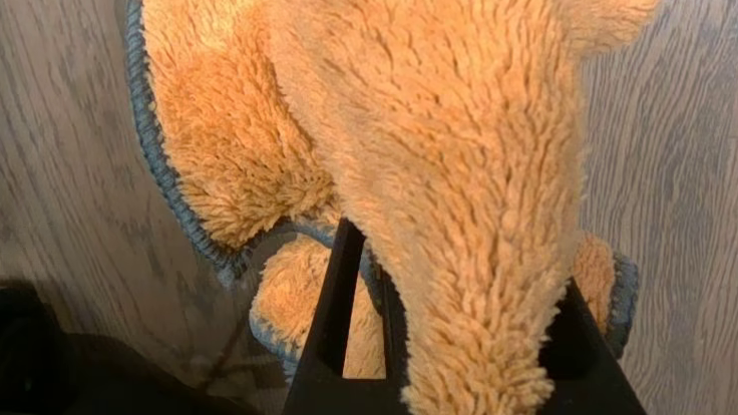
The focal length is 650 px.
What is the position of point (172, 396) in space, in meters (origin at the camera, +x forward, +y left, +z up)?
(0.562, 0.170, -0.164)

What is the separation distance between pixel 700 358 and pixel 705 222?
12.4cm

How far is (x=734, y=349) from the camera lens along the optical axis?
0.507m

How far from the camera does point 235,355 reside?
553 millimetres

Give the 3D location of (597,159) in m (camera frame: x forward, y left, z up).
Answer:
(0.453, -0.162, 0.033)

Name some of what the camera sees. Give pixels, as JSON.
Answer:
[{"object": "orange cloth", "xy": [400, 89]}]

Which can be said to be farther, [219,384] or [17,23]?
[219,384]

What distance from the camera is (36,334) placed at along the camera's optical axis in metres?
0.524

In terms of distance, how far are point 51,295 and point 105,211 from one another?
100 millimetres

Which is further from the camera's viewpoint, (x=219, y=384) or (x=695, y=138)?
(x=219, y=384)

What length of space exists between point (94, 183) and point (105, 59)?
99 mm

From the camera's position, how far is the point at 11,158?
493 mm

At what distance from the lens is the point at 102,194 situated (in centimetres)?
50.0

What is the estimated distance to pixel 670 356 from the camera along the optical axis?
1.685ft

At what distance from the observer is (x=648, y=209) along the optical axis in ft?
1.520

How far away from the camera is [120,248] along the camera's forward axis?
0.519m

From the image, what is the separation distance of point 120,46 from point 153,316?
0.224m
